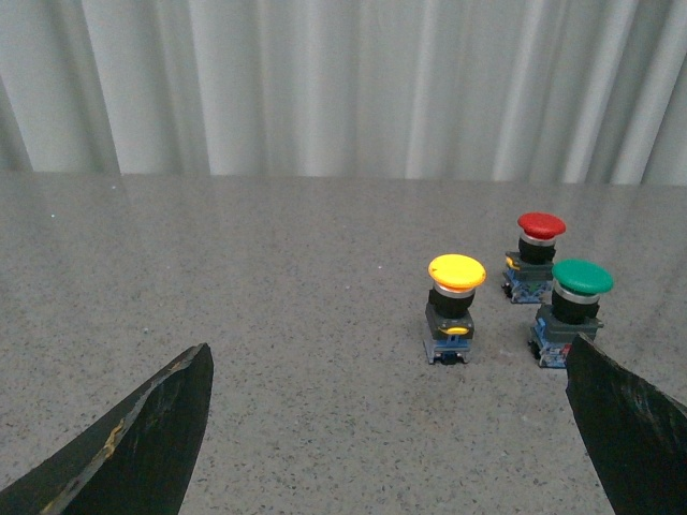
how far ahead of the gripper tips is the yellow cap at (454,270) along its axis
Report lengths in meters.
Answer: 0.171 m
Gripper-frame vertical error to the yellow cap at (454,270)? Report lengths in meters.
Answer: down: 0.080 m
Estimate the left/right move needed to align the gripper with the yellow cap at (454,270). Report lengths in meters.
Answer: right: 0.067 m
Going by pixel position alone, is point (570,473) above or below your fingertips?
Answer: below
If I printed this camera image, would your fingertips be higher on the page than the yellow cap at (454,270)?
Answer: no
